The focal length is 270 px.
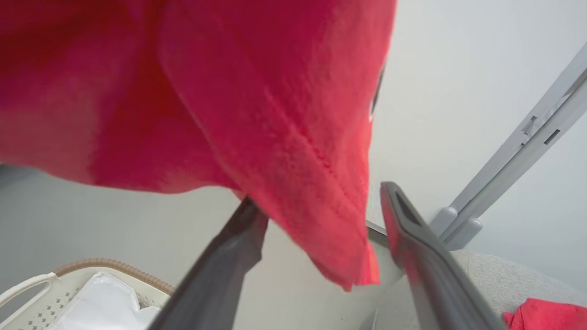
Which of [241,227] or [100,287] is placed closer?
[241,227]

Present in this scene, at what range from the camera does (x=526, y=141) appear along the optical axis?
51.0 cm

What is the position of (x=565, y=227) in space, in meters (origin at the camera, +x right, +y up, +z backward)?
(0.618, -0.143, -0.547)

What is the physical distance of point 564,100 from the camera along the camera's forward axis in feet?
1.49

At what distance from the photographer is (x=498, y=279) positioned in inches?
13.55

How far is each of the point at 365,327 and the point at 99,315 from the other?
0.50 meters

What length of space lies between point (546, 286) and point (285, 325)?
17.96 inches

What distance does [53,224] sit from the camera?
59.1cm

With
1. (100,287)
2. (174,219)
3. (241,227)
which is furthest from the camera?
(174,219)

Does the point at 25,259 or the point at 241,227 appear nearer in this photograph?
the point at 241,227

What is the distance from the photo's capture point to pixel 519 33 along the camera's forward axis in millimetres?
432

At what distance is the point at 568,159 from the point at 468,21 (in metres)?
0.35

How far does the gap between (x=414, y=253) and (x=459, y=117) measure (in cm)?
56.9

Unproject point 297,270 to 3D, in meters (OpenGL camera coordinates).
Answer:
(0.011, -0.257, -0.654)

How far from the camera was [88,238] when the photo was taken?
1.932ft

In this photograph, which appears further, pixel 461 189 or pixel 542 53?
pixel 461 189

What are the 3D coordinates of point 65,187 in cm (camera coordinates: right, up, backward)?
(-54.0, -5.3, -66.6)

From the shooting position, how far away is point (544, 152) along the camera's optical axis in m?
0.50

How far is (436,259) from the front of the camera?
69mm

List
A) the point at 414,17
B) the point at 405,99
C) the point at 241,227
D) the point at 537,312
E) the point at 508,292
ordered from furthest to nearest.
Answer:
the point at 405,99 → the point at 414,17 → the point at 508,292 → the point at 537,312 → the point at 241,227

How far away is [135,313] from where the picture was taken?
1.421 feet

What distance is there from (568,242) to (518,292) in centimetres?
41.9

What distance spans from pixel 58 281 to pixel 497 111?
0.79 m
